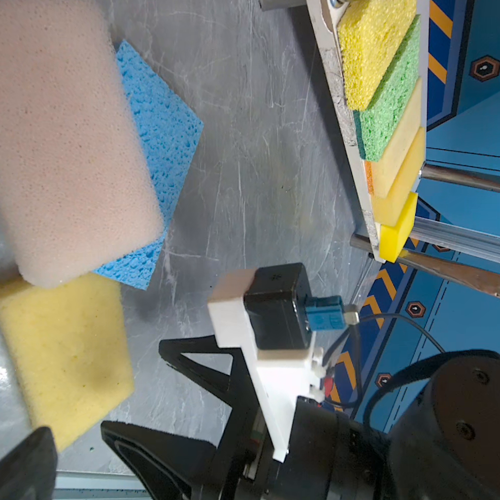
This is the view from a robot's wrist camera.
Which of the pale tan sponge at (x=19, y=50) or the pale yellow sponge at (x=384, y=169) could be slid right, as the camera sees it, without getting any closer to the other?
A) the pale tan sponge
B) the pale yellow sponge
B
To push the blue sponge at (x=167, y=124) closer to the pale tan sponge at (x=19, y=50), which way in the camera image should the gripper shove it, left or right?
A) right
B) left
B
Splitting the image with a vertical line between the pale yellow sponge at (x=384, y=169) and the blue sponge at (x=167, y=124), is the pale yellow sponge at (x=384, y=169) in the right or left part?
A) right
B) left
A
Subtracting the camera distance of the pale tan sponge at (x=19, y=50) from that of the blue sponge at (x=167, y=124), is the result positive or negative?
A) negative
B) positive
B
